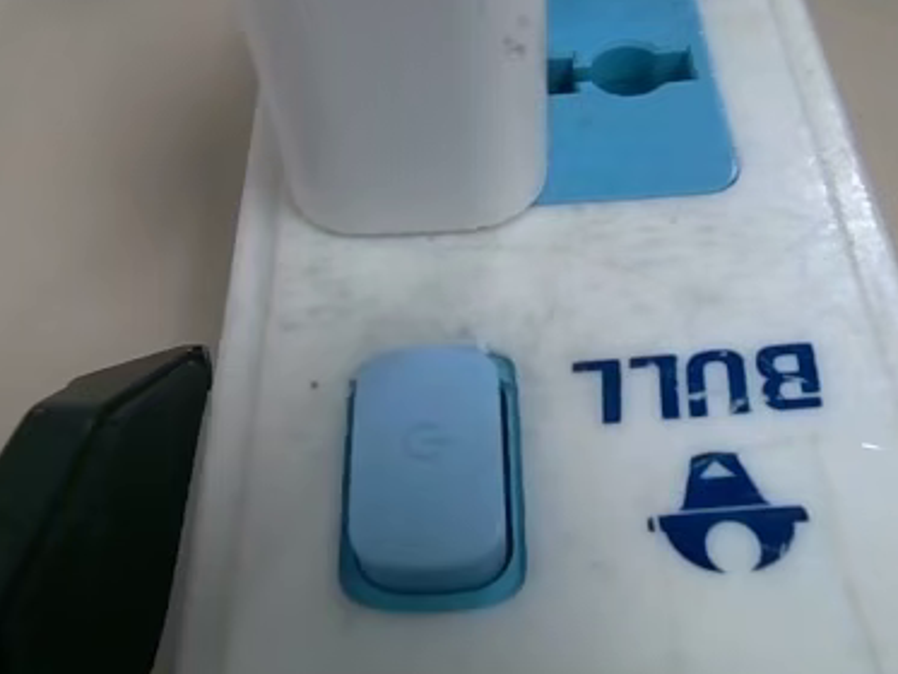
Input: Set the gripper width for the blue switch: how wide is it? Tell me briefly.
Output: It's about 13 mm across.
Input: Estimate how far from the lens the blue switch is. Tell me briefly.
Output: I'd say 70 mm.
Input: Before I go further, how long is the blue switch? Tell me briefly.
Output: About 20 mm, I think.
